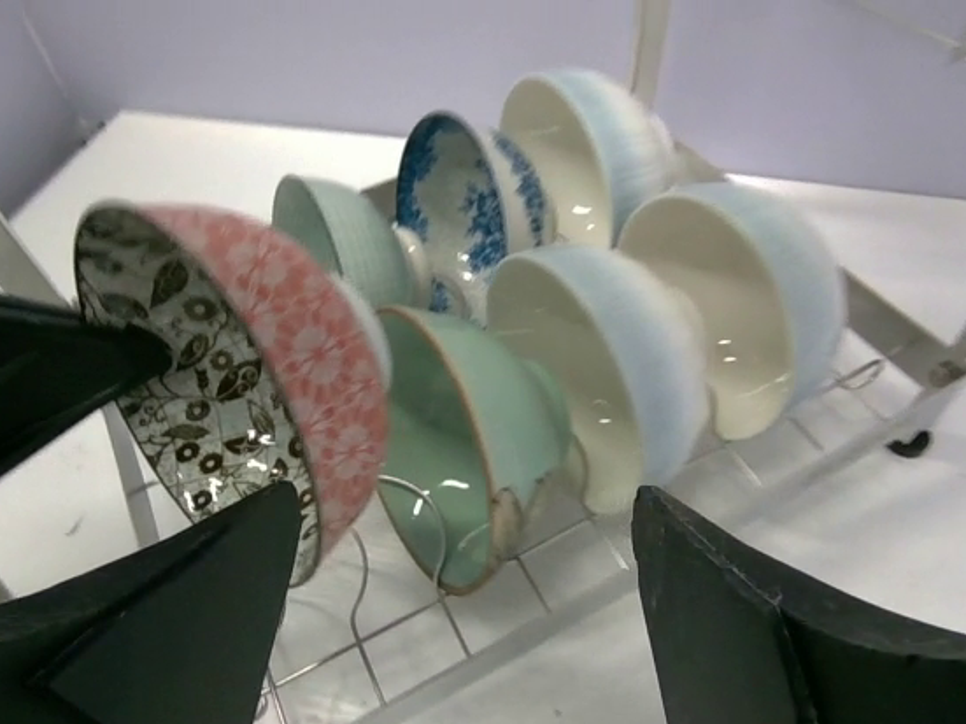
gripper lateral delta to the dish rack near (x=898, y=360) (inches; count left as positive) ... -8.4
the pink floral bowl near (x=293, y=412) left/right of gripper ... left
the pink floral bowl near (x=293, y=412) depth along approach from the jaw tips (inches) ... 0.7
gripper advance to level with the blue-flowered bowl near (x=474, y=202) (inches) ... 10.8
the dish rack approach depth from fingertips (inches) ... 6.6
